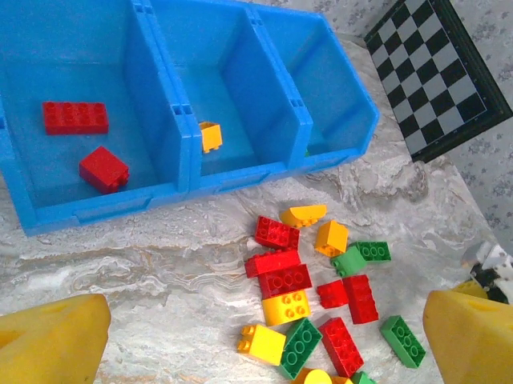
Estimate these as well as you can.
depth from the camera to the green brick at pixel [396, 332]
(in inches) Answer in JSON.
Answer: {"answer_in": 17.2}
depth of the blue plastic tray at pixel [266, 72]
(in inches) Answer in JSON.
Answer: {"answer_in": 16.6}
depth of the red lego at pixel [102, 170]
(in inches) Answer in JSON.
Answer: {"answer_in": 13.1}
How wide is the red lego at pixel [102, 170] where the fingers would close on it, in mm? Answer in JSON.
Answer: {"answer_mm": 47}
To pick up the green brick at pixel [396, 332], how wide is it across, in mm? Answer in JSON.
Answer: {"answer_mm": 35}
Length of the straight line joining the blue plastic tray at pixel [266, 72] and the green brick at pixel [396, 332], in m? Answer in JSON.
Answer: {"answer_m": 0.402}
